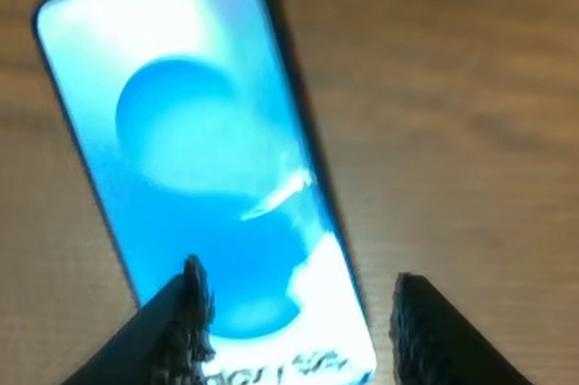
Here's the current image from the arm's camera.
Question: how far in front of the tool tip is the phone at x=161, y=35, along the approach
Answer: approx. 0.089 m

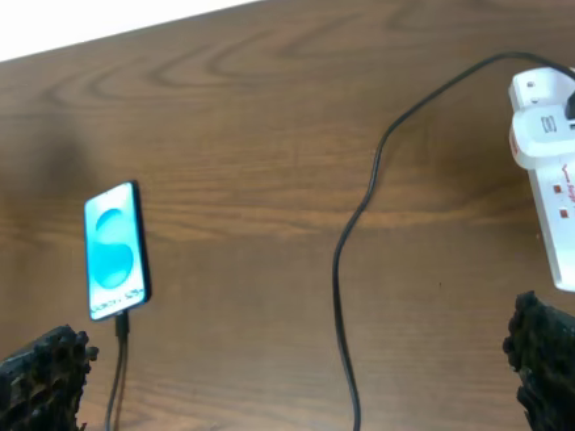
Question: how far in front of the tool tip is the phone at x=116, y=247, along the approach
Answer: approx. 0.345 m

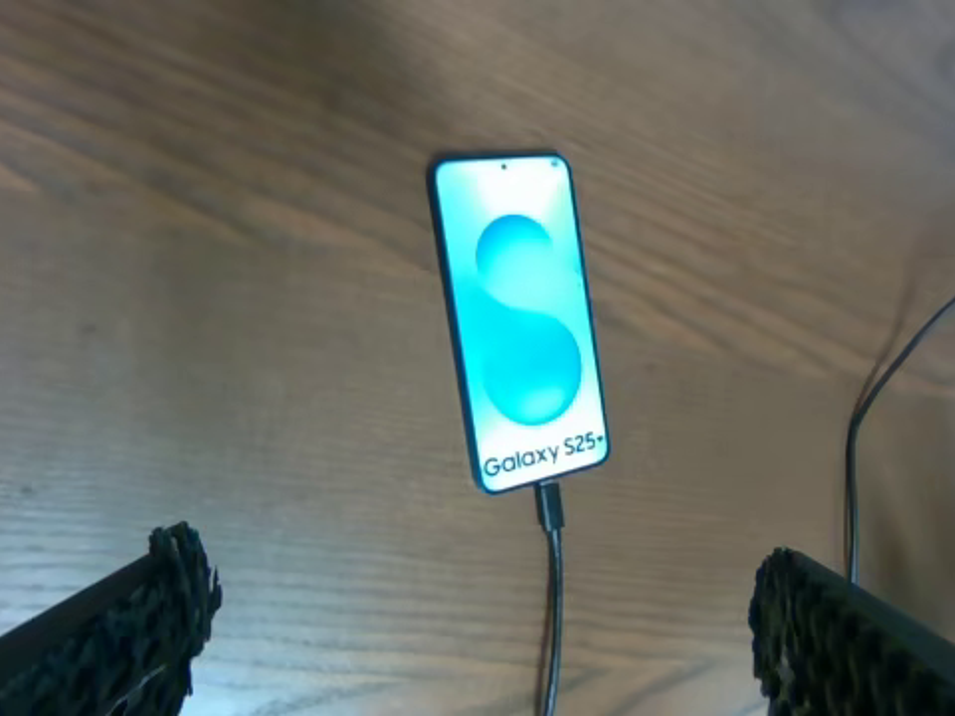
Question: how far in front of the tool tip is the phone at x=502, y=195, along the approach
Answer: approx. 0.239 m

